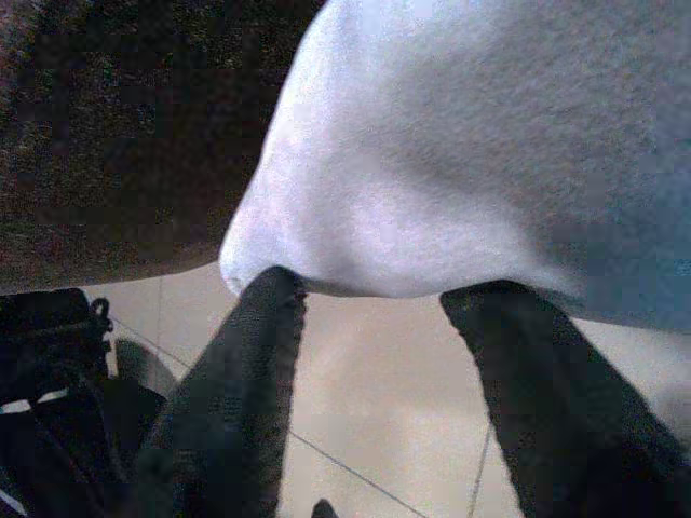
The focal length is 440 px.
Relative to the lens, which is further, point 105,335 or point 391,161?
point 105,335

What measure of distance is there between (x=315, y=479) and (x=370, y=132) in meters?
0.592

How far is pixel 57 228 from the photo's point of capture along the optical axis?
4.79 inches

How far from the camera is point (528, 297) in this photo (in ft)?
0.260

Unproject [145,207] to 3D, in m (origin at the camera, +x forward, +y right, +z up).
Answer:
(0.127, -0.059, 0.015)

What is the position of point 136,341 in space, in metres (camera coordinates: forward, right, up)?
(0.839, -0.408, -0.155)

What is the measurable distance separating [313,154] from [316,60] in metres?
0.015

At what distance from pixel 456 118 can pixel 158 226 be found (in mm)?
110

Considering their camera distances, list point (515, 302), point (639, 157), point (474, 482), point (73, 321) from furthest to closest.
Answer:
point (73, 321), point (474, 482), point (515, 302), point (639, 157)

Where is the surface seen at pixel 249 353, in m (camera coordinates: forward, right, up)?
(0.069, -0.016, -0.014)

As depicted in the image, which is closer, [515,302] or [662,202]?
[662,202]

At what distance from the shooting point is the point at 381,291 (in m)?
0.093

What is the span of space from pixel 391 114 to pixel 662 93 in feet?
0.109

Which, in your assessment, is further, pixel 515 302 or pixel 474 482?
pixel 474 482

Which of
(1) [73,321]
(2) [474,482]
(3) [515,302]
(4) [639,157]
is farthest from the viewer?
(1) [73,321]

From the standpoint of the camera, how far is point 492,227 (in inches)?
2.72

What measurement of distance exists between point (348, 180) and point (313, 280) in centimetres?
3.0

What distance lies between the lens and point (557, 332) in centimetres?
7.1

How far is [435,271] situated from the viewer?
79mm

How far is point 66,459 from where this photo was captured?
2.016 feet

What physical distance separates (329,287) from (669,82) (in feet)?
0.226

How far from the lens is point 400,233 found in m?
0.076

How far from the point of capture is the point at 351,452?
1.741ft
